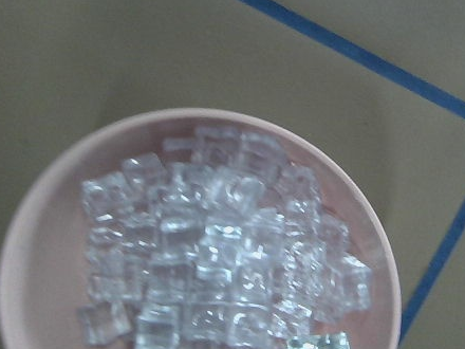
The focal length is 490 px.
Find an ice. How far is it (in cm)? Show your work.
Position in the image: (105, 323)
Edge pixels: (83, 328), (126, 317)
Size in pixels = sqrt((126 - 83)^2 + (328 - 317)^2) = 44 px
Real size: about 2.6 cm
Distance from the camera = focal length * real size / size in pixels = 490 * 2.6 / 44 = 29.0 cm
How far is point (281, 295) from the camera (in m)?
0.290
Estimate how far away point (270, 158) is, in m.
0.277
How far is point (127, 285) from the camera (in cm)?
29.2
